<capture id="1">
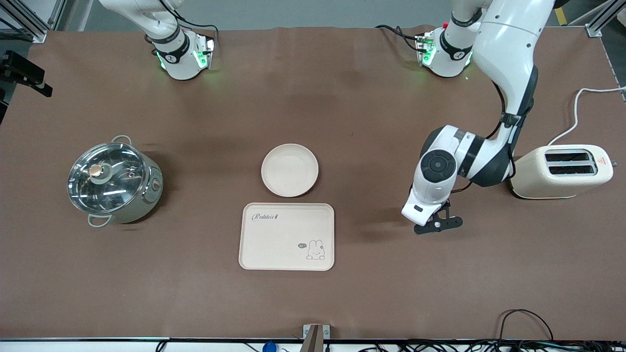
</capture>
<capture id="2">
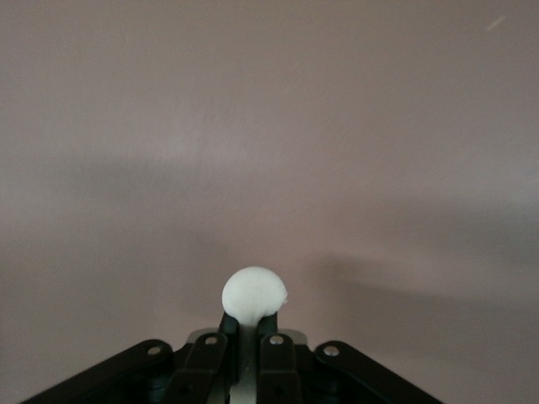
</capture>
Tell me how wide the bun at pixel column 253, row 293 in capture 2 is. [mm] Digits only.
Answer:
26
